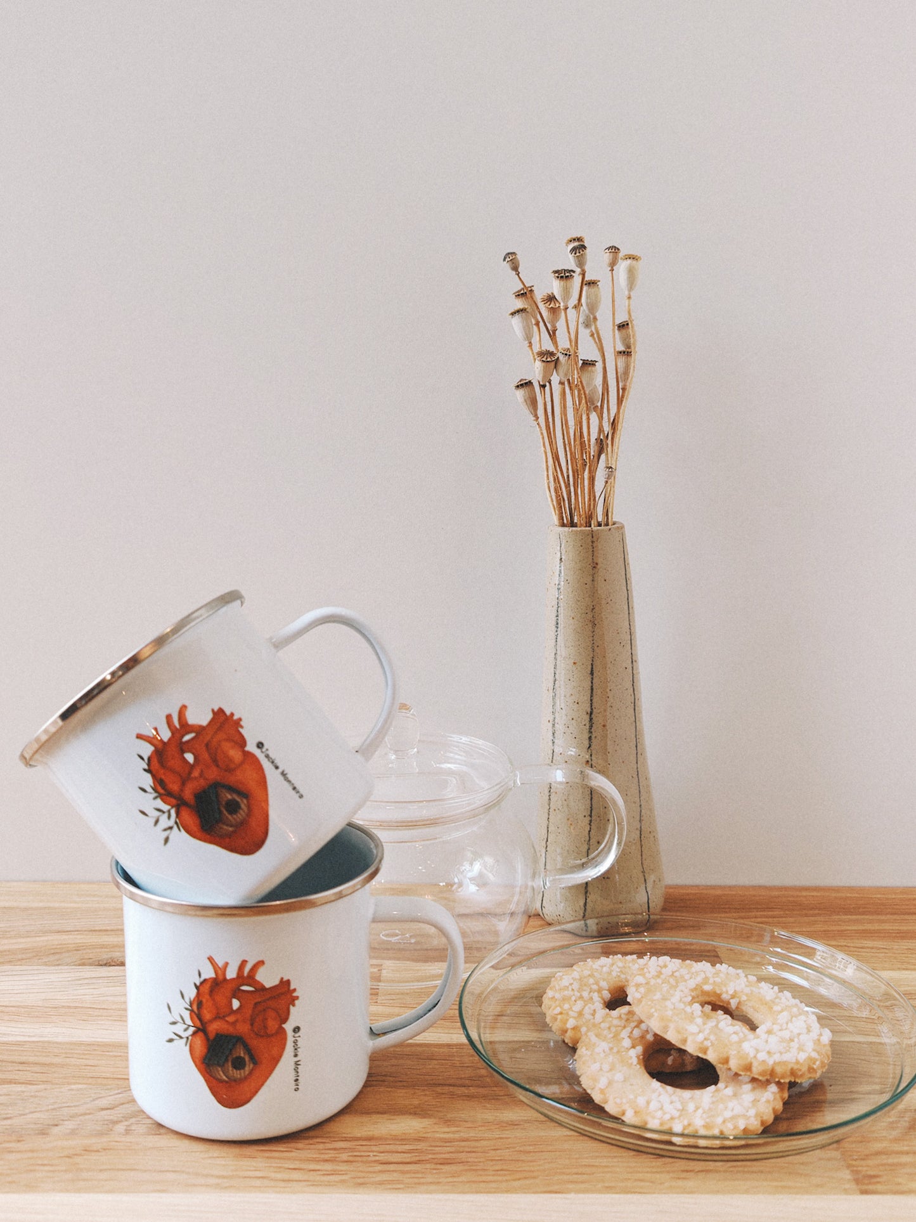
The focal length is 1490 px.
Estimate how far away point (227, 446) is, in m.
0.629
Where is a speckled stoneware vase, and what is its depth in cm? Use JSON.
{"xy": [596, 728], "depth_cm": 58.4}
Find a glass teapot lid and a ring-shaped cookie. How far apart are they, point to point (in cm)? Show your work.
Glass teapot lid: at (433, 776), depth ≈ 56.4 cm
Ring-shaped cookie: at (661, 1101), depth ≈ 46.0 cm
Gap across the image ≈ 11.4 cm
Depth gap = 56.4 - 46.0 = 10.4 cm
Total distance = √(gap across the image² + depth gap²) = √(11.4² + 10.4²) = 15.4 cm
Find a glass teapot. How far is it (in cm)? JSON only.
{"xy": [466, 841], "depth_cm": 55.7}
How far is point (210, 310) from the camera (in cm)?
62.1
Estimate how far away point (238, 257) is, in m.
0.617
